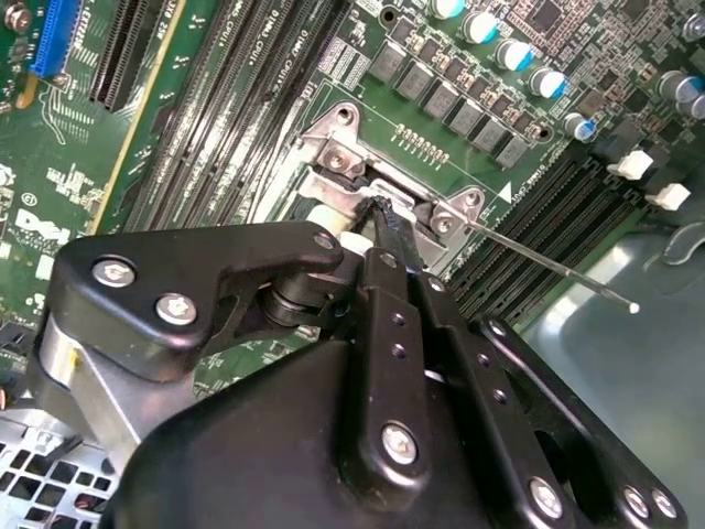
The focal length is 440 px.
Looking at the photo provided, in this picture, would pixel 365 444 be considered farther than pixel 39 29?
No

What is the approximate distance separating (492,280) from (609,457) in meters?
0.10

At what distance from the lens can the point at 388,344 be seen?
86mm

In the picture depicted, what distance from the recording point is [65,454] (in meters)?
0.25

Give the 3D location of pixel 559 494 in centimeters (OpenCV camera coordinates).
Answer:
(3.3, 3.7, 6.9)

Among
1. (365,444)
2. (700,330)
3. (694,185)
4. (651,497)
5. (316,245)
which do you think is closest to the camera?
(365,444)

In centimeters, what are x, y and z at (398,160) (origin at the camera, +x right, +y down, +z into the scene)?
(1.7, -3.6, 15.6)

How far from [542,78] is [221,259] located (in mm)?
113

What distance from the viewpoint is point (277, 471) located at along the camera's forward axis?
0.197ft

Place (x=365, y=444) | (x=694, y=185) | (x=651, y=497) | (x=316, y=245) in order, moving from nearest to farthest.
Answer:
(x=365, y=444) → (x=651, y=497) → (x=316, y=245) → (x=694, y=185)

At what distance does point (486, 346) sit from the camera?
10.4 cm

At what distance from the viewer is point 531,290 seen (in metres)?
0.18

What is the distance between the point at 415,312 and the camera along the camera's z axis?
0.10 meters

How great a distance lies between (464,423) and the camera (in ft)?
0.28

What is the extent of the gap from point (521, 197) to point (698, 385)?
0.08m

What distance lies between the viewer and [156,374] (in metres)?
0.07

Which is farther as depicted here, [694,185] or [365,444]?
[694,185]

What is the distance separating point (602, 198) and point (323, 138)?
0.346 feet

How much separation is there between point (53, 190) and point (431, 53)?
14.2 cm

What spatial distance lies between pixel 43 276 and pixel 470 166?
0.18 m

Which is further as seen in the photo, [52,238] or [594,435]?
[52,238]

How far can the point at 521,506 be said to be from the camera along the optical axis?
0.06 metres

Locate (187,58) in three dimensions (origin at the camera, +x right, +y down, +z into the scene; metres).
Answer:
(-0.048, -0.059, 0.127)
